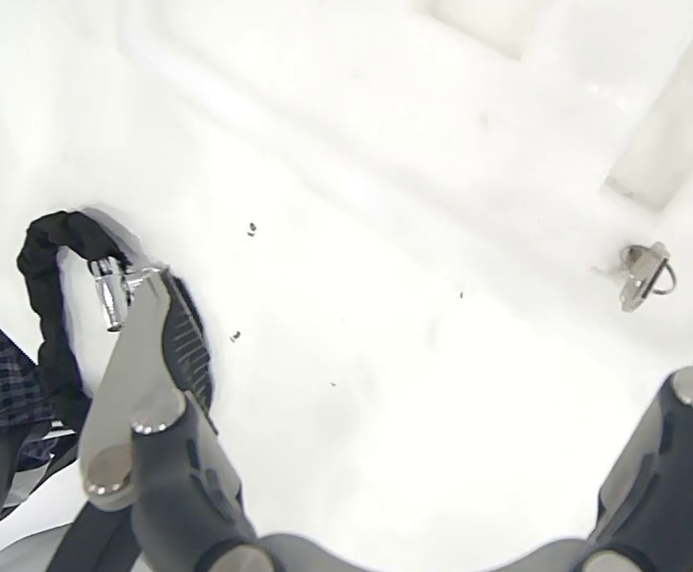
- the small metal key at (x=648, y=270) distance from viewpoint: 16 centimetres
